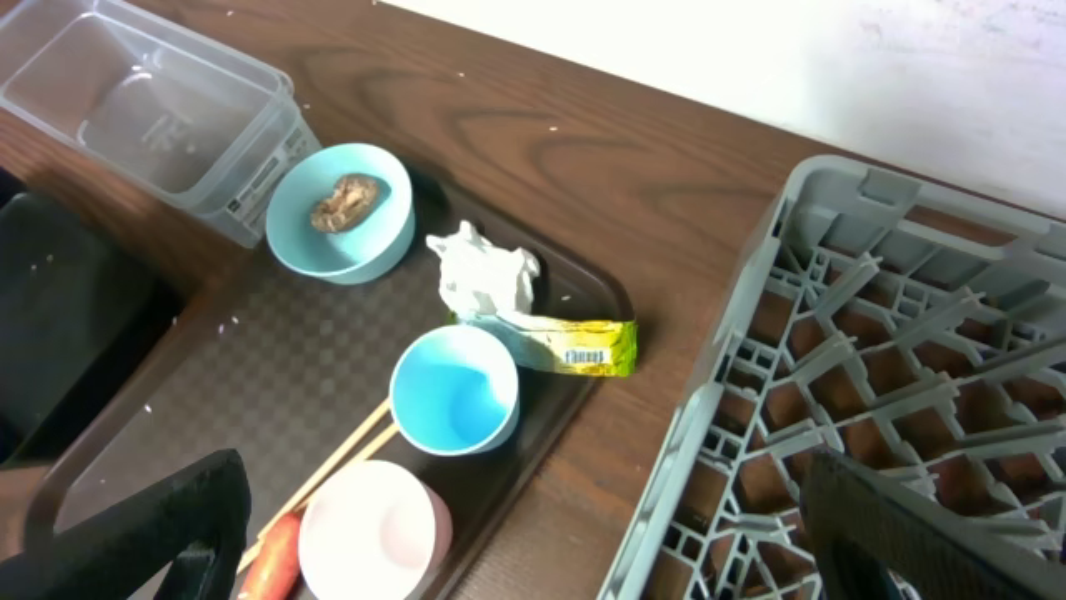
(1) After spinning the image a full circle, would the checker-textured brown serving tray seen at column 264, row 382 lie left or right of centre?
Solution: left
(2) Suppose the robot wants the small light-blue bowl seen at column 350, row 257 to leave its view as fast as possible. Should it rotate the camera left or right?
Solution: right
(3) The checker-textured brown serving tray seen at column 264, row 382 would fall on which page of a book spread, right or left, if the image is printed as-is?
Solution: left
